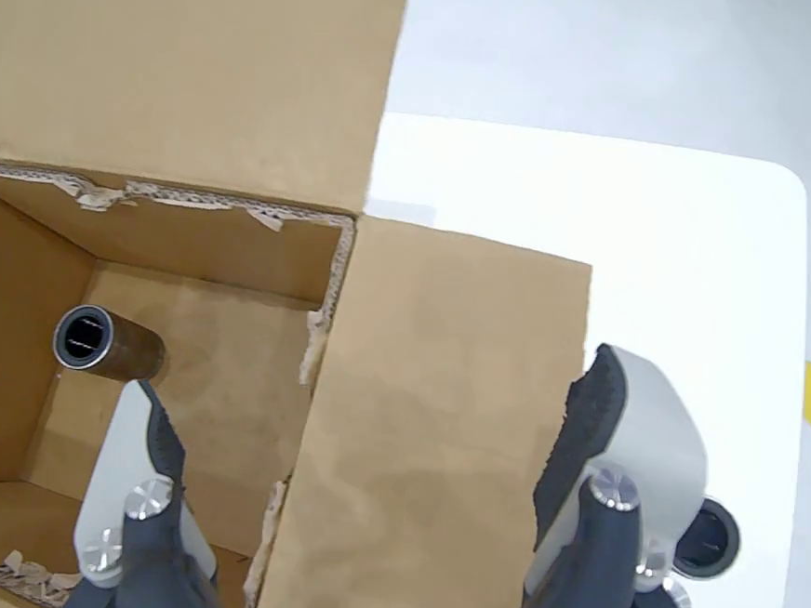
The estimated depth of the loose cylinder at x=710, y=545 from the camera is twenty-six centimetres.
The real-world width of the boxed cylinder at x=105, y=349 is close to five centimetres.
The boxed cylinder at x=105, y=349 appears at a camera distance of thirty-two centimetres.
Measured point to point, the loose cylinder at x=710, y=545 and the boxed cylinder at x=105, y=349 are forty-four centimetres apart.
